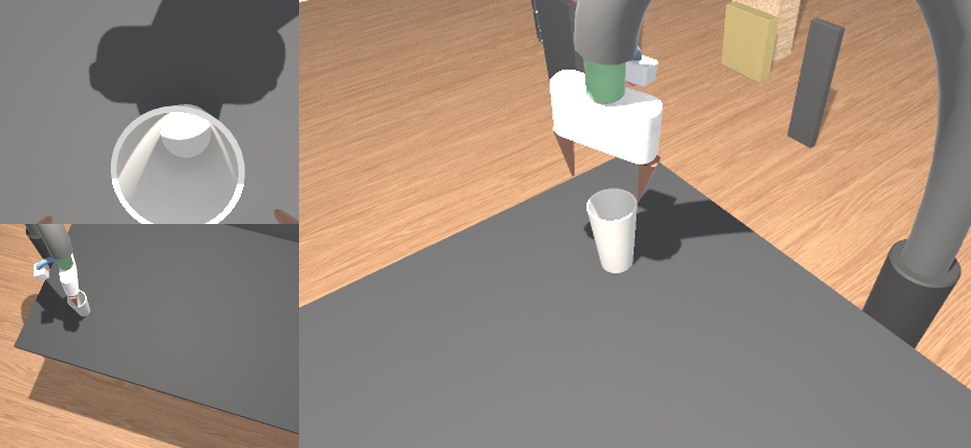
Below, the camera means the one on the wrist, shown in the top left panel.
range delta the point at (x=196, y=82) minus the point at (x=215, y=172) - 6 centimetres
the cup near (x=177, y=169) distance from lens - 24 centimetres
the point at (x=289, y=135) depth estimate - 25 centimetres
camera depth of the point at (x=7, y=66) - 28 centimetres
